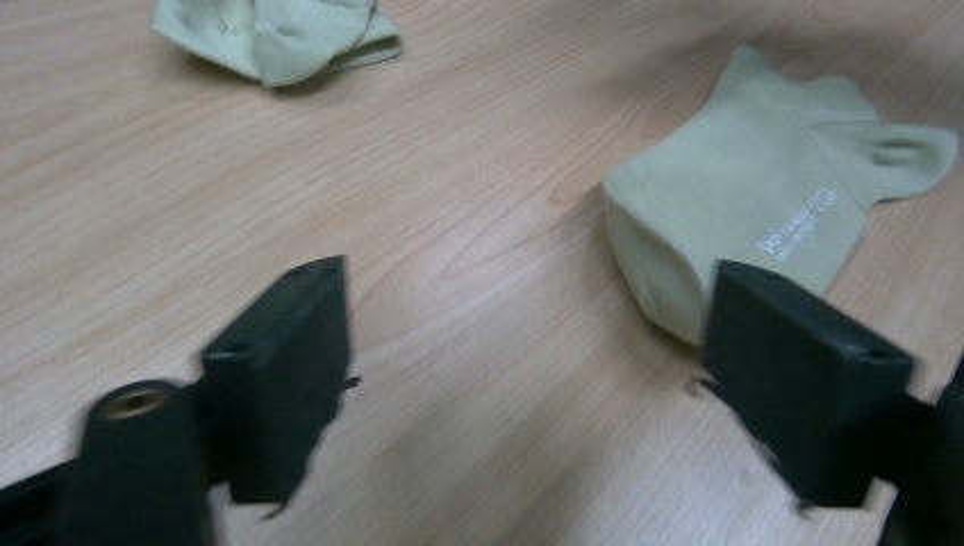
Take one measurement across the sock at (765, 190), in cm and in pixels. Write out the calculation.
Real size: about 8.2 cm
Edges: (694, 117), (840, 266)
Size in the image = sqrt((840 - 694)^2 + (266 - 117)^2) = 209 px
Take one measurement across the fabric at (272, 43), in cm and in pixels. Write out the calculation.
Real size: about 8.6 cm
Edges: (176, 43), (399, 43)
Size in the image = 399 - 176 = 223 px
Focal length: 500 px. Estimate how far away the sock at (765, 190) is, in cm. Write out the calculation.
Depth = focal length * real size / size in the image = 500 * 8.2 / 209 = 19.6 cm
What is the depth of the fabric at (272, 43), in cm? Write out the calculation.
Depth = focal length * real size / size in the image = 500 * 8.6 / 223 = 19.3 cm
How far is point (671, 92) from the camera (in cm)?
22.2
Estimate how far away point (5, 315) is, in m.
0.13
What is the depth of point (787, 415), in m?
0.07
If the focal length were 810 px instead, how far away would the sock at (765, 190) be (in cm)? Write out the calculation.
Depth = focal length * real size / size in the image = 810 * 8.2 / 209 = 31.8 cm
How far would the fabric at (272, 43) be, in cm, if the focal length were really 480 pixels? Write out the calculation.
Depth = focal length * real size / size in the image = 480 * 8.6 / 223 = 18.5 cm
